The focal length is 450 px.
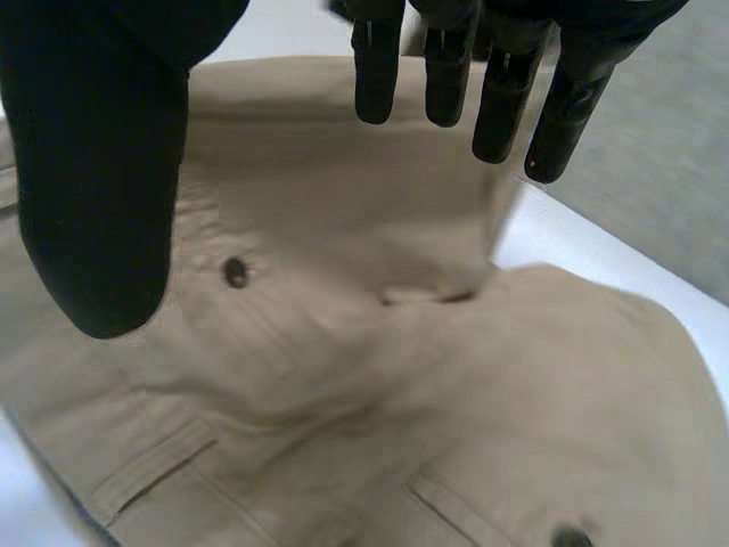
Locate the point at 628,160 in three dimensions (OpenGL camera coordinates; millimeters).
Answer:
(424, 174, -705)

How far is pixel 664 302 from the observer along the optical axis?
589 mm

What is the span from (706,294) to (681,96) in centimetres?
28.9

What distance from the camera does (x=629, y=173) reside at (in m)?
0.706

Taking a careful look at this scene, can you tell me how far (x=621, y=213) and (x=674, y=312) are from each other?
0.212 m

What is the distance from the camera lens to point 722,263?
628 mm

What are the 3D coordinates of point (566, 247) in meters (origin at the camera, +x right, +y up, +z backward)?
(0.302, 0.032, -0.655)

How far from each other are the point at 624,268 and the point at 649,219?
0.367 feet

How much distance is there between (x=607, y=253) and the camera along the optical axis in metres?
0.672

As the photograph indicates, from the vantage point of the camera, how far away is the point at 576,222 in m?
0.736

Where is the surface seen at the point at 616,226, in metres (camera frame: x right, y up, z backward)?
(0.419, 0.071, -0.730)

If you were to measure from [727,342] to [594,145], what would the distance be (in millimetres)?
361

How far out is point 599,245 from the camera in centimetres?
68.8

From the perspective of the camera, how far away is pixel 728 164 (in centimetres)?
61.0

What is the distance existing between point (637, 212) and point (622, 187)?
0.047 metres

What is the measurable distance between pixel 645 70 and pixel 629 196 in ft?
0.621

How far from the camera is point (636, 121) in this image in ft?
2.263

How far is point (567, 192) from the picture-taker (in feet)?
2.580
